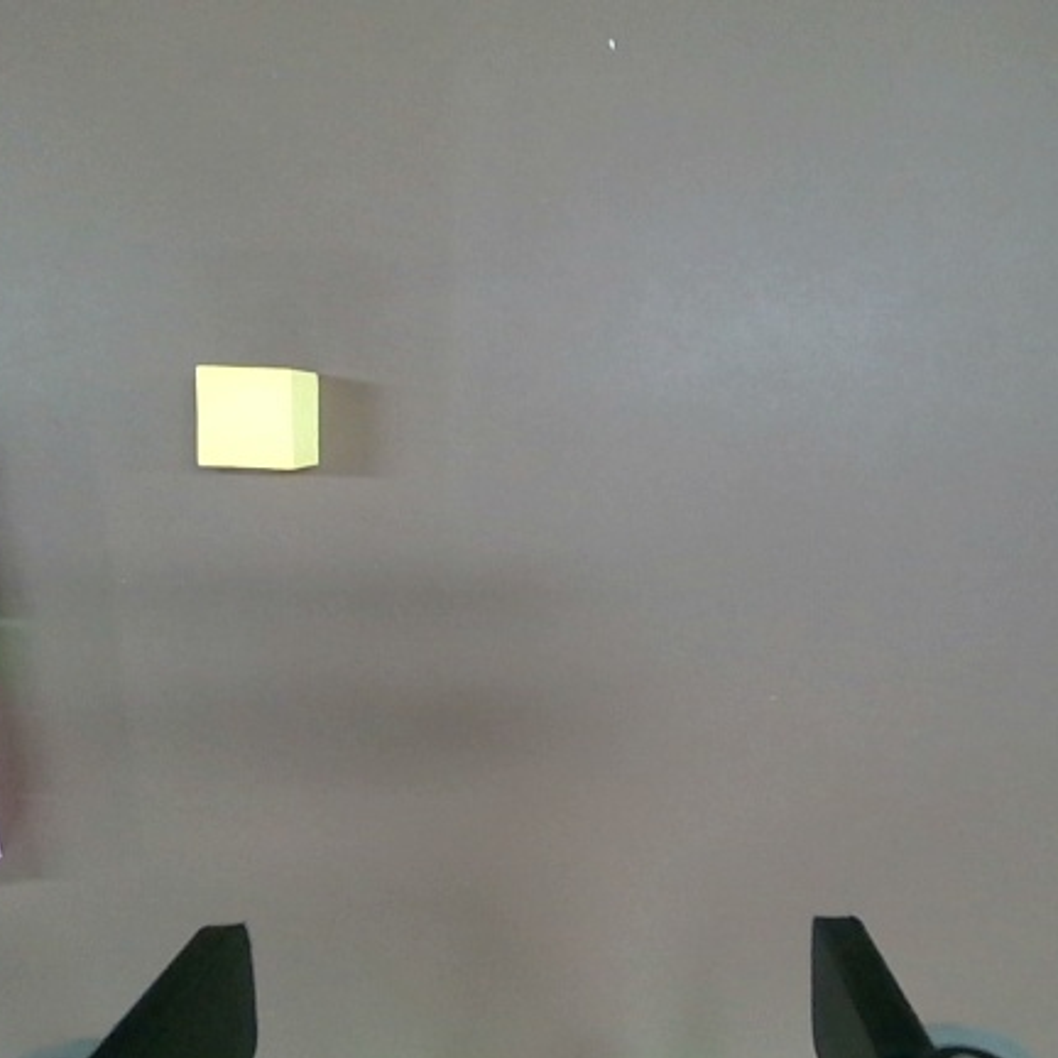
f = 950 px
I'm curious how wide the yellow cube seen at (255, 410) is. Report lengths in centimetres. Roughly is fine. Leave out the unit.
7

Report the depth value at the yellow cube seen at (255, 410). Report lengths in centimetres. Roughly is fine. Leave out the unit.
59

